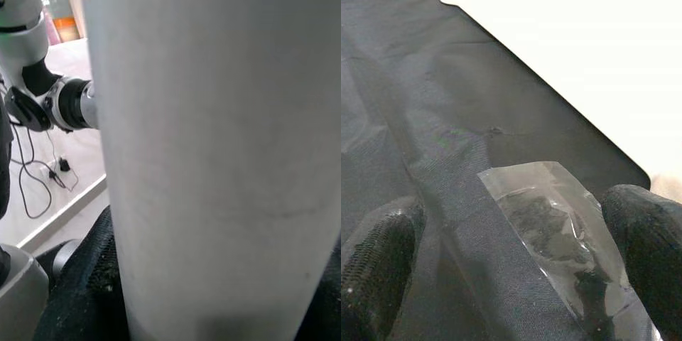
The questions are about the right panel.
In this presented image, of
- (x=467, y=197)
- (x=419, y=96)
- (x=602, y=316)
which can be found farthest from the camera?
(x=419, y=96)

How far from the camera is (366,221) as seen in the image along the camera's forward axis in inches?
2.94

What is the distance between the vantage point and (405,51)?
265 millimetres

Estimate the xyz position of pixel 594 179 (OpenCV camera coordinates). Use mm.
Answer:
(48, 5, 169)

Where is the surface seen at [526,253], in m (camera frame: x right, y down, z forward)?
(0.007, 0.037, 0.128)

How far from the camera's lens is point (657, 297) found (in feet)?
0.238

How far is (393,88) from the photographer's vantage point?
8.48 inches

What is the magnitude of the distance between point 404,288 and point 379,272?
13mm

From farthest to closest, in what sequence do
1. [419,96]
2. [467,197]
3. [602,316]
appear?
[419,96]
[467,197]
[602,316]

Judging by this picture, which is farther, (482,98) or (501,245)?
(482,98)

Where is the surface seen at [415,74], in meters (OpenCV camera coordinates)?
(-0.078, -0.079, 0.232)

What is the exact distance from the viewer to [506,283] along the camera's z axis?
118 mm

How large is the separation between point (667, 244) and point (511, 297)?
0.218 feet

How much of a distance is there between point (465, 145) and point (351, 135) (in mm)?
70

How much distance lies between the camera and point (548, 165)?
16.9 cm

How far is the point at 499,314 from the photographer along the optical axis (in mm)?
111

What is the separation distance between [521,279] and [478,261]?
0.020 metres

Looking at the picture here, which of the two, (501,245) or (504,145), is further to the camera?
(504,145)

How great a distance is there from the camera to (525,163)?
0.171 meters

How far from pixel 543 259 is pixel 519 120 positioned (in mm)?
108

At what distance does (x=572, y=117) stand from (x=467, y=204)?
107 millimetres

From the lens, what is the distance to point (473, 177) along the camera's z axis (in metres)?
0.160

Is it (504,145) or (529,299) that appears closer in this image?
(529,299)
